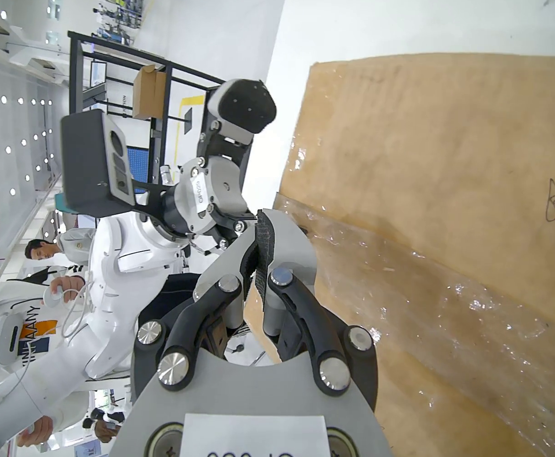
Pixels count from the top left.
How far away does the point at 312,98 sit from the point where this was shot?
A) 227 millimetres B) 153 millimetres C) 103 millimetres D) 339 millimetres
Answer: B) 153 millimetres
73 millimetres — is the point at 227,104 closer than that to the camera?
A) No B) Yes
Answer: A) No
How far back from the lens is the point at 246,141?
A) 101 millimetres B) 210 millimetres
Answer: B) 210 millimetres
